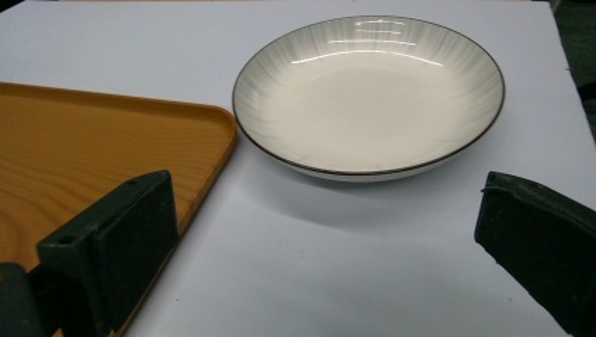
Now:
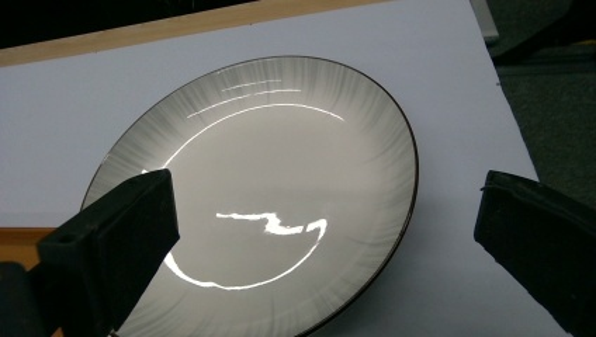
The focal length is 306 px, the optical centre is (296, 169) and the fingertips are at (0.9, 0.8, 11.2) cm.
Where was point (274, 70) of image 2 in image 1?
[386, 24]
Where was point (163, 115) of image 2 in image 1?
[291, 44]
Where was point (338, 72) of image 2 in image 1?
[440, 31]
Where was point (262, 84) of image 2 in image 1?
[371, 33]
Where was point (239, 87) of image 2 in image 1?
[352, 34]
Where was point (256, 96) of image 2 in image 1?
[365, 42]
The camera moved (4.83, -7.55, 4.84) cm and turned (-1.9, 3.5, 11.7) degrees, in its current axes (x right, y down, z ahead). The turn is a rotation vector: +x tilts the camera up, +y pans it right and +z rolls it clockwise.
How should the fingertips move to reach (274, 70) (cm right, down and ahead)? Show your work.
In image 1: (386, 24)
Lens distortion: small
Corrected for the turn = (386, 24) rotated by (1.9, -3.5, -11.7) degrees = (335, 0)
Disparity in y = 0 - 70 = -70 px
Pixels from centre = 0 - 169 = -169 px
Depth = (focal length * move down - pixels from centre * move ahead) / disparity = (306 * (-7.55) - (-169) * 4.84) / (-70) = (-2310.3 - (-817.96)) / (-70) = -1492.34 / (-70) = 21.3 cm
Right of the camera = (x - centre x) * depth / focal length = (274 - 296) * 21.3 / 306 = -1.5 cm
Down from the camera = (y - centre y) * depth / focal length = (70 - 169) * 21.3 / 306 = -6.9 cm
Offset = (right, down, depth) - fingertips = (-1.5, -6.9, 21.3) - (0.9, 0.8, 11.2) = (-2.4, -7.7, 10.1) cm
Between the fingers? no
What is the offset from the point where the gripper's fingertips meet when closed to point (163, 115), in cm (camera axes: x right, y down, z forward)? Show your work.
In image 1: (291, 44)
Lens distortion: small
Corrected for the turn = (291, 44) rotated by (1.9, -3.5, -11.7) degrees = (245, 37)
Disparity in x = 245 - 163 = 82 px
Pixels from centre = 245 - 296 = -51 px
Depth = (focal length * move right - pixels from centre * move ahead) / disparity = (306 * 4.83 - (-51) * 4.84) / 82 = (1477.98 - (-246.84)) / 82 = 1724.82 / 82 = 21.0 cm
Right of the camera = (x - centre x) * depth / focal length = (163 - 296) * 21.0 / 306 = -9.1 cm
Down from the camera = (y - centre y) * depth / focal length = (115 - 169) * 21.0 / 306 = -3.7 cm
Offset = (right, down, depth) - fingertips = (-9.1, -3.7, 21.0) - (0.9, 0.8, 11.2) = (-10.0, -4.5, 9.8) cm
Between the fingers? no
